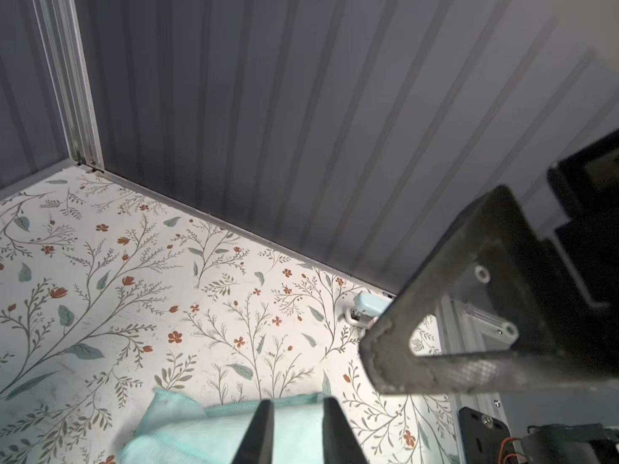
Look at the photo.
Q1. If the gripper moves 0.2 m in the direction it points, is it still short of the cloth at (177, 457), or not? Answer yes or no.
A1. no

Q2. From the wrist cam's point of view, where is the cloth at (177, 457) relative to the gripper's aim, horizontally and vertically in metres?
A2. left by 0.108 m, down by 0.183 m

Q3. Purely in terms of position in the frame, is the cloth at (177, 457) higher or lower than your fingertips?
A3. lower

